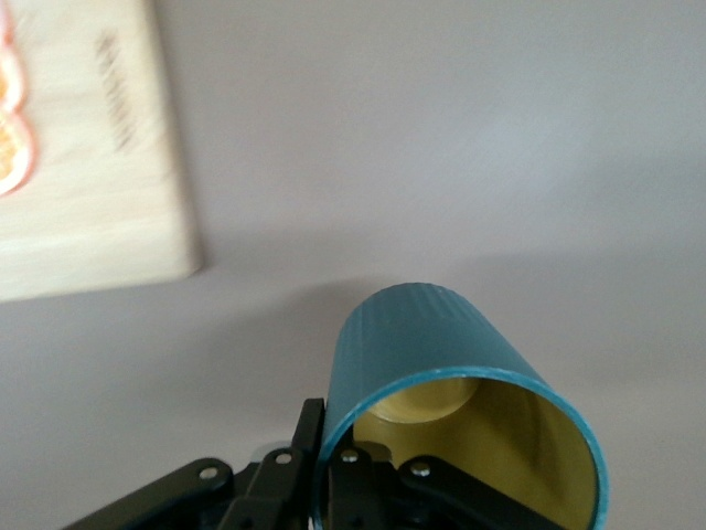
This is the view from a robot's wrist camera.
dist the spot at pixel x=202, y=275 to the cup at x=425, y=342? A rough figure will do. Tell me briefly.
=> roughly 21 centimeters
Please determine whether the spot at pixel x=605, y=35 is closer to the camera than the cup at x=425, y=342.
=> No
Looking at this photo, what's the depth of the spot at pixel x=202, y=275? A rough figure will do. Answer in a sentence.
=> That's 29 centimeters.
Is it the case that the spot at pixel x=404, y=509 is closer to the camera than the spot at pixel x=431, y=172?
=> Yes
Which has more distance from the camera: the spot at pixel x=644, y=33 or the spot at pixel x=576, y=477? Answer in a sentence.
=> The spot at pixel x=644, y=33 is further away.
From this vantage point, how far off is the spot at pixel x=677, y=391? A rough figure will do. Answer in a sentence.
=> It's about 30 centimeters away.
How far would I have to move to get from the spot at pixel x=644, y=33 to the spot at pixel x=677, y=391 in a straight line? A rough figure will do. Tell me briefly.
=> Close to 24 centimeters.
